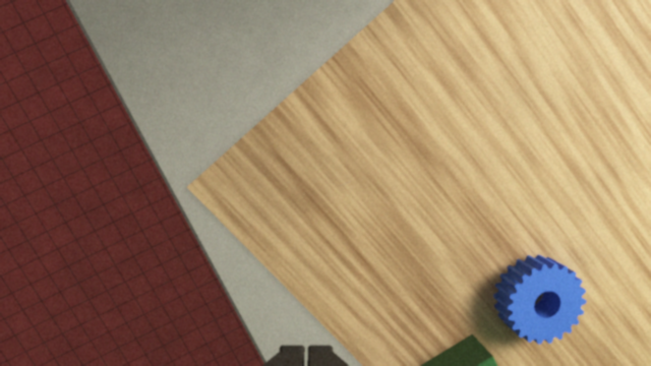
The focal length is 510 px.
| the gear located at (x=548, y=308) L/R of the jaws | right |
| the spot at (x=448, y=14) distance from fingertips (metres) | 0.204 |
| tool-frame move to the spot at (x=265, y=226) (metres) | 0.023 to the left, then 0.007 up, then 0.124 forward |
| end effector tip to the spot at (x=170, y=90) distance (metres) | 0.164 |
